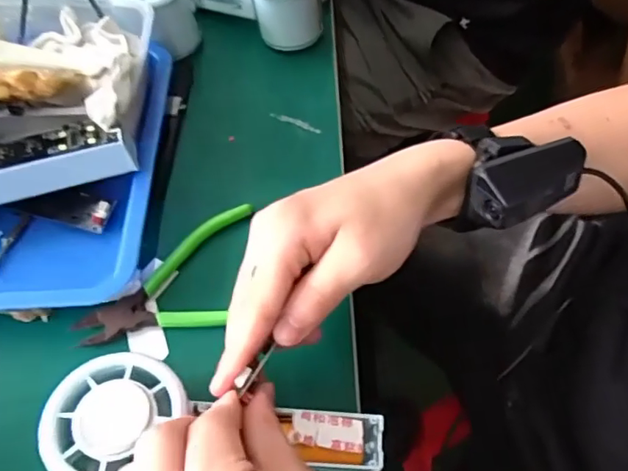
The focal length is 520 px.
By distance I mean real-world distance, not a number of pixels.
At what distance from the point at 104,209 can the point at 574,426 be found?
32.3 cm

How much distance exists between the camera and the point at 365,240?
0.244 m

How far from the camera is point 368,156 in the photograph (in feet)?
2.462

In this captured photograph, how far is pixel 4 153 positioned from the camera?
326 mm

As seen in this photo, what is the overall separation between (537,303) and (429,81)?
379mm

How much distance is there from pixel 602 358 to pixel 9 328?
0.365 metres

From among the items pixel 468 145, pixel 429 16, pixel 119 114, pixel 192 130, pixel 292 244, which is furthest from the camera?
pixel 429 16

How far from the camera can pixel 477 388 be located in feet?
1.260

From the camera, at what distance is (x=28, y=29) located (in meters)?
0.415

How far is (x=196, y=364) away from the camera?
315mm

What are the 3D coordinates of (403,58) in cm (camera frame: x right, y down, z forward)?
(11.5, -22.7, 65.1)

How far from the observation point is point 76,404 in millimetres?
244

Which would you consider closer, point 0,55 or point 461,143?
point 461,143

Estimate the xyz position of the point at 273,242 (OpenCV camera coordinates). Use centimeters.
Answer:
(-1.8, 0.3, 24.8)

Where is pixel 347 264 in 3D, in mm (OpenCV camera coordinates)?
(16, 13, 242)

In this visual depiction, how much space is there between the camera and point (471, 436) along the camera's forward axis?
1.312 feet

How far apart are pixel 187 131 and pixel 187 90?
46 millimetres

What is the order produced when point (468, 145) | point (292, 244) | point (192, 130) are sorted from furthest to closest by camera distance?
point (192, 130)
point (468, 145)
point (292, 244)

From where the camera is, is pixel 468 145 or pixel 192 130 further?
pixel 192 130

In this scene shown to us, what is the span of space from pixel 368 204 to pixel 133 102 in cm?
17.0

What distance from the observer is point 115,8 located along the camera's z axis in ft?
1.243

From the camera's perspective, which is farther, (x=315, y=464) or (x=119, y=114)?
(x=119, y=114)

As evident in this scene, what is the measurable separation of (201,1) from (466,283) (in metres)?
0.333
